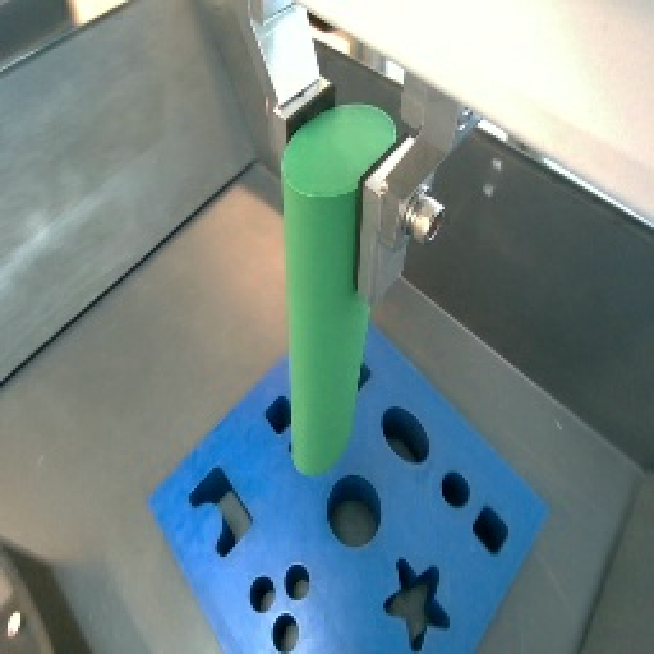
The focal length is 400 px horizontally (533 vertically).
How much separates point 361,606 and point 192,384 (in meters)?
0.241

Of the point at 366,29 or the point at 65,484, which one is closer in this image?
the point at 366,29

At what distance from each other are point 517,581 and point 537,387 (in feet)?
0.492

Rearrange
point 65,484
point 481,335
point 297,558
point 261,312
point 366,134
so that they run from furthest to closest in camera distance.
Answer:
point 261,312
point 481,335
point 65,484
point 297,558
point 366,134

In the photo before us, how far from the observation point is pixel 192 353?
443 mm

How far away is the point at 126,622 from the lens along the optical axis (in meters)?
0.328

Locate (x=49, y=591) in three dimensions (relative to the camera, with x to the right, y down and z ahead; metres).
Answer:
(-0.219, 0.161, 0.320)

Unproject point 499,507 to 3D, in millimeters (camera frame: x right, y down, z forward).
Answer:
(141, 106, 310)

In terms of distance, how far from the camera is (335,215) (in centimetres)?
11.3

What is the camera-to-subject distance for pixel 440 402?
351mm

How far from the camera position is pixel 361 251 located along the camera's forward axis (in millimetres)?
122

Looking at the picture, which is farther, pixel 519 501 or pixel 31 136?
pixel 31 136

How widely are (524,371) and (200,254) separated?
1.289 feet

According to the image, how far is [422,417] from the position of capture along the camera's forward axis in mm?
346

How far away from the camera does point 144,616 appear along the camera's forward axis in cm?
32.9

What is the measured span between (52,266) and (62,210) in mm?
49

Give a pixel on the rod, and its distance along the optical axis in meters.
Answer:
[328, 333], 0.147 meters

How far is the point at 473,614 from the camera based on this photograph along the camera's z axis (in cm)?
27.9
